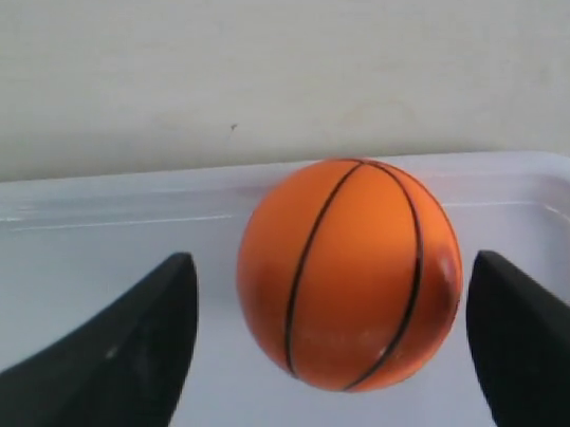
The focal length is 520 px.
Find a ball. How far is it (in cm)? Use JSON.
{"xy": [350, 274], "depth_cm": 11.2}
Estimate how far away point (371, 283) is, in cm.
11.2
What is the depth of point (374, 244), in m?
0.113
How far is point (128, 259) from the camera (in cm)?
17.8
